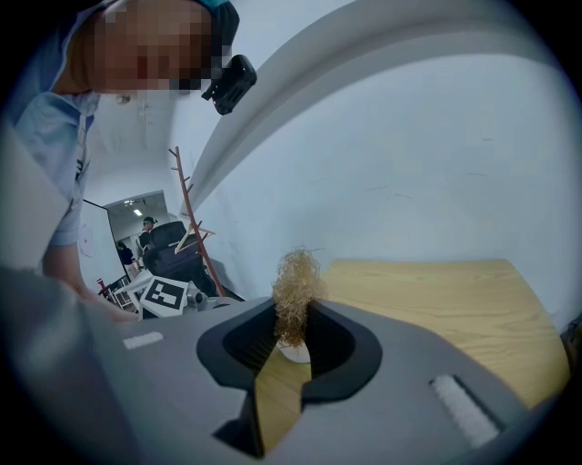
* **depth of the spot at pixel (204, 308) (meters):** 0.184
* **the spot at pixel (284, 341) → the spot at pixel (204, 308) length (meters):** 0.175
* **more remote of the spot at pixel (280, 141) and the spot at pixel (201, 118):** spot at pixel (201, 118)
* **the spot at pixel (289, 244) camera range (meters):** 0.658
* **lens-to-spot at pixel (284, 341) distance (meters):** 0.086
